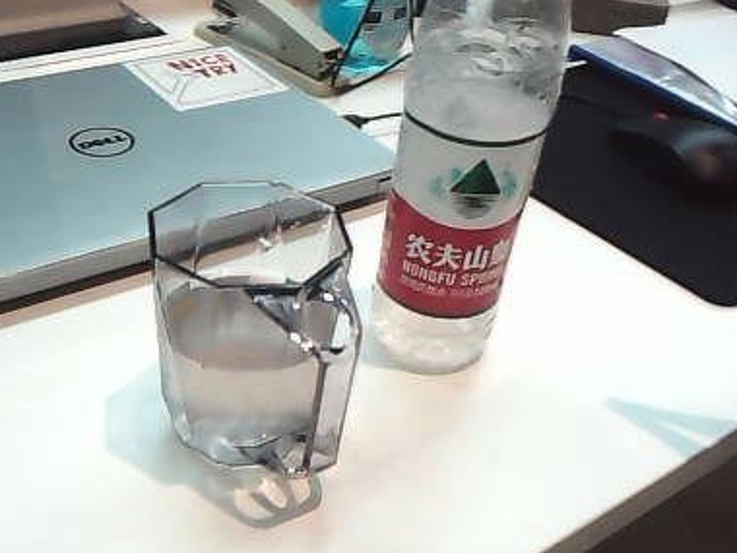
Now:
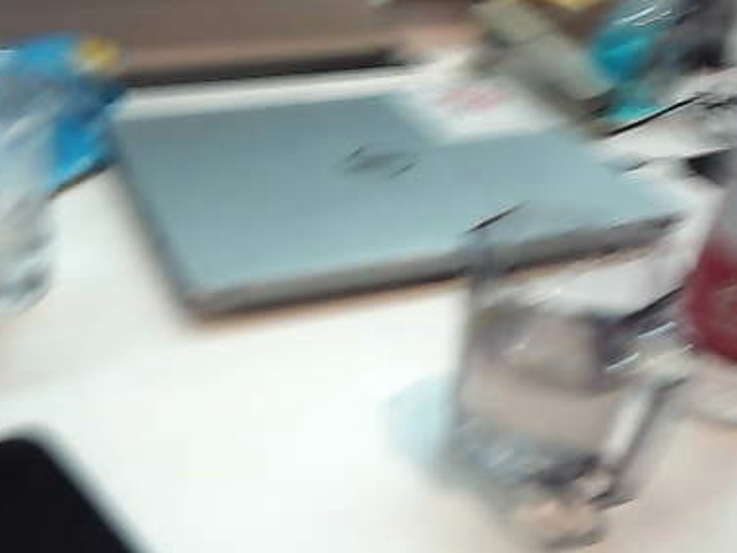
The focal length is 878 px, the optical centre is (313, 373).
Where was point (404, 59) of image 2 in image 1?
[136, 29]
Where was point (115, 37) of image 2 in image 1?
out of view
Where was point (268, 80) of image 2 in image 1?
out of view
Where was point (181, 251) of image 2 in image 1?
out of view
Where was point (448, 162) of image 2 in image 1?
[173, 136]
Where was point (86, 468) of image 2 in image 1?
out of view
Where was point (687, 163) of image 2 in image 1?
hidden
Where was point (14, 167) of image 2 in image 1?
out of view
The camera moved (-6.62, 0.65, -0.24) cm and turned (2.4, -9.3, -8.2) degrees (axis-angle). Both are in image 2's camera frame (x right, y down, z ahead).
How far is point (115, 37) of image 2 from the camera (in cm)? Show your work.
Match in image 1: out of view, so can't triangulate
Depth ≈ 73.6 cm
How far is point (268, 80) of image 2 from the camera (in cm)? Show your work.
Match in image 1: out of view, so can't triangulate
Depth ≈ 72.9 cm
